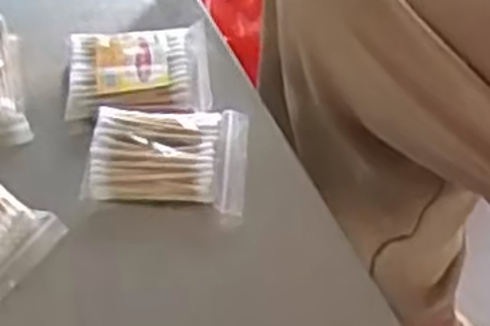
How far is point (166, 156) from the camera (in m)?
0.531
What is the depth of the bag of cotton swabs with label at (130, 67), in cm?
56.2
